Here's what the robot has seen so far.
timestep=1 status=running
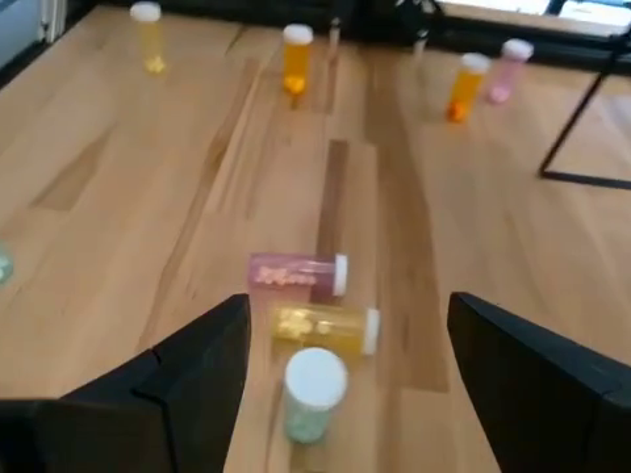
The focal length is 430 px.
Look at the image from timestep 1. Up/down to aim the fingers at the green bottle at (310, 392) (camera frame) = down
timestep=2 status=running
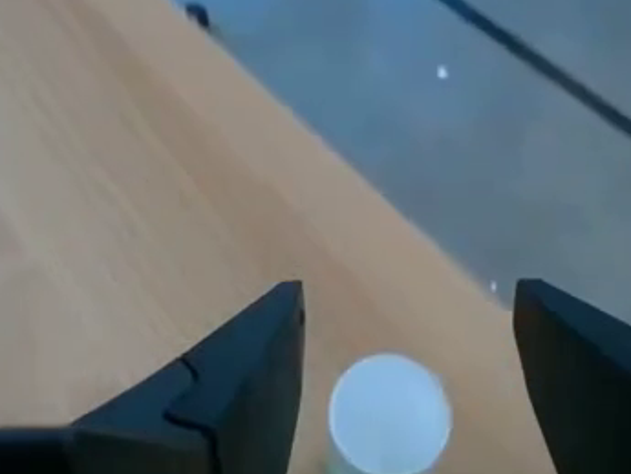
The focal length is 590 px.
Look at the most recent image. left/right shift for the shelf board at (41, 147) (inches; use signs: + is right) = -5
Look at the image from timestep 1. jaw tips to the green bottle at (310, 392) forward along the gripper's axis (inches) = 2
